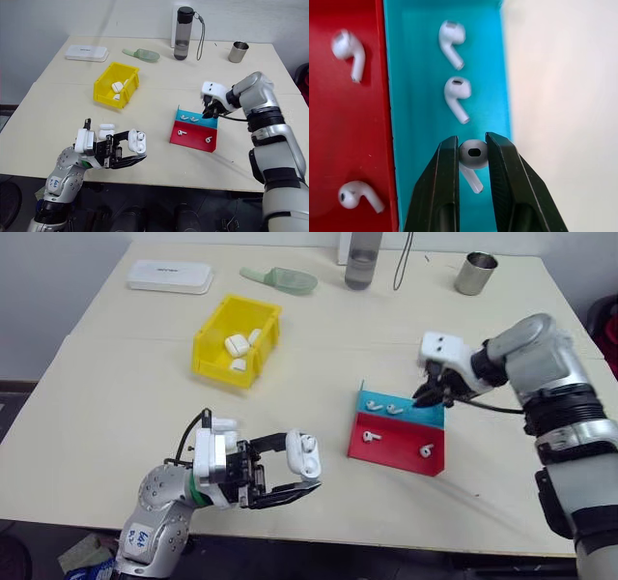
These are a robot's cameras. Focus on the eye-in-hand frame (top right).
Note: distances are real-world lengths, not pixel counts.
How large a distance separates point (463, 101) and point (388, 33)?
87 millimetres

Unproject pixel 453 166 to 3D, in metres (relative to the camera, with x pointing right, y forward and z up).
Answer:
(-0.003, 0.069, -0.019)

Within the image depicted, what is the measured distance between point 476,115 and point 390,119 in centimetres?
8.3

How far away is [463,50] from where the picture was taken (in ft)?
0.618

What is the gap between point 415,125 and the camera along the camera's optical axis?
0.187 metres

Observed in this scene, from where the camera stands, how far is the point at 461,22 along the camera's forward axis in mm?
187

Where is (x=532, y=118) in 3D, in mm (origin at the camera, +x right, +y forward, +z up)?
(73, 195, -3)

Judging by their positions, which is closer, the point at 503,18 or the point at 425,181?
the point at 425,181

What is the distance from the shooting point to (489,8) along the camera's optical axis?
187 mm

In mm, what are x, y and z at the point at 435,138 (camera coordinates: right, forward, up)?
(-25, 188, -22)

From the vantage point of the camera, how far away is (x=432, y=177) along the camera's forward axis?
0.215ft

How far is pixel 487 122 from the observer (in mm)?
190

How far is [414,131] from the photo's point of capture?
0.187 m

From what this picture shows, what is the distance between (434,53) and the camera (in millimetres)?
188

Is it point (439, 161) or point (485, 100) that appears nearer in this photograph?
point (439, 161)

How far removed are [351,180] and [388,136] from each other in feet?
0.303

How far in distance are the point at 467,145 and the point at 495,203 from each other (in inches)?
1.20

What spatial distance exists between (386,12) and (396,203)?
5.65 inches

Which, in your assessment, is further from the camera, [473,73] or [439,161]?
[473,73]

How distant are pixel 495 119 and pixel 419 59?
3.78 inches

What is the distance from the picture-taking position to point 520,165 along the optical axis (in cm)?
7.1
